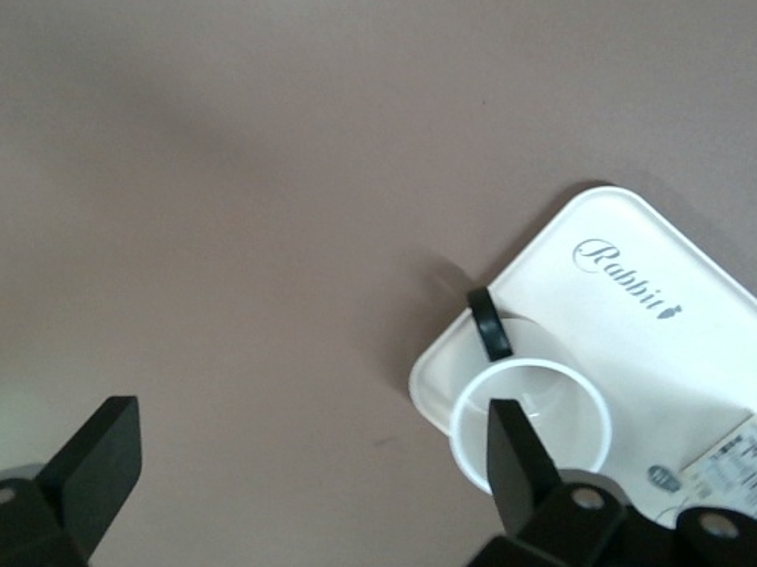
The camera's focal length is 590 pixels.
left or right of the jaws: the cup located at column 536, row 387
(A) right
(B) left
A
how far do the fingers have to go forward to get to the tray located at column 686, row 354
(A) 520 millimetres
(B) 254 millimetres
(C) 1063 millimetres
B
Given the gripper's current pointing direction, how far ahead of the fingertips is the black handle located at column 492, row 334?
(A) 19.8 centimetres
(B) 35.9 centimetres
A
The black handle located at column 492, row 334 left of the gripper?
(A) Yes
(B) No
B
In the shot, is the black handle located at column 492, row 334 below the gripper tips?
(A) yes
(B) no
B
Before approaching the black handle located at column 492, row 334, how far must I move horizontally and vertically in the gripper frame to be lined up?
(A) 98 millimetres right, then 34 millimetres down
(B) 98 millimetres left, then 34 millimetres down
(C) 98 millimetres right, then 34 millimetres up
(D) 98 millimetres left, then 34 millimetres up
A
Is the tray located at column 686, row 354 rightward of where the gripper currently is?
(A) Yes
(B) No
A
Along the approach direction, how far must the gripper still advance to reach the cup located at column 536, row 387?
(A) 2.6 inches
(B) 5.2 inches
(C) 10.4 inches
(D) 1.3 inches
C
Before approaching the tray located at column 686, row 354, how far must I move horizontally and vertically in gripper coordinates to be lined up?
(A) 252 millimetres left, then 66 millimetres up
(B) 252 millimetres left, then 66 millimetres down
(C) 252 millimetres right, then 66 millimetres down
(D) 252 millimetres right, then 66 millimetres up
C
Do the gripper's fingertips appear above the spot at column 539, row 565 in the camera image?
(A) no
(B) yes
B
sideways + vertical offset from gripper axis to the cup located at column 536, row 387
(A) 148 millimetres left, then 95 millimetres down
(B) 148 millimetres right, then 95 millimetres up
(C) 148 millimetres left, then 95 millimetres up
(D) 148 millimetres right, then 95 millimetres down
D
